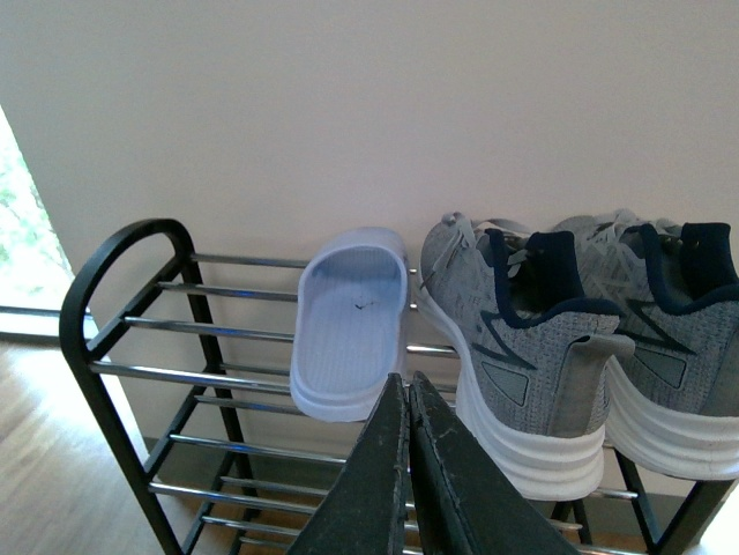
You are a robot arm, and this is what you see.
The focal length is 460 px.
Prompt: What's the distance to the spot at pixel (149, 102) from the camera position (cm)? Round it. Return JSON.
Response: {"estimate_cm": 46}

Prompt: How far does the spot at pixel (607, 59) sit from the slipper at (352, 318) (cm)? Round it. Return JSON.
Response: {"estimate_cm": 32}

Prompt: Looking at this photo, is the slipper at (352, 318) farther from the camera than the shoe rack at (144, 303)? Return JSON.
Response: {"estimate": false}

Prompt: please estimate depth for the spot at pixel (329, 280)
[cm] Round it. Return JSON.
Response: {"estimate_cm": 42}

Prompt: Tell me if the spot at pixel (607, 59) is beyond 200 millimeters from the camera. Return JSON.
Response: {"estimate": true}

